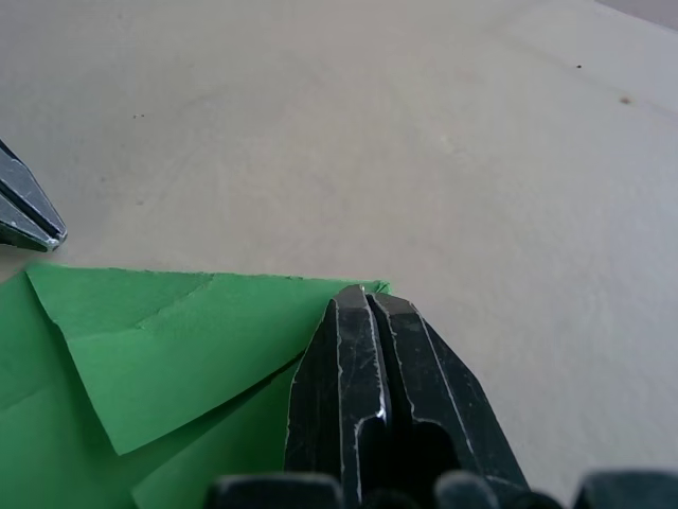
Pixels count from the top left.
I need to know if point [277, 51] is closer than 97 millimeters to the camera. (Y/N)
N
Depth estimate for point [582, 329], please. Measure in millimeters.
104 millimeters
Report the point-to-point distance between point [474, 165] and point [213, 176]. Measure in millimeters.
85 millimeters
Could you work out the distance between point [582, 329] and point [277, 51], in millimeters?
150 millimeters
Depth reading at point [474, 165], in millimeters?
136 millimeters
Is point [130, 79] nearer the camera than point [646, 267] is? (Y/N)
N
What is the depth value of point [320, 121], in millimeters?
147 millimeters
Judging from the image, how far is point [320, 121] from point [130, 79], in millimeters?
79 millimeters
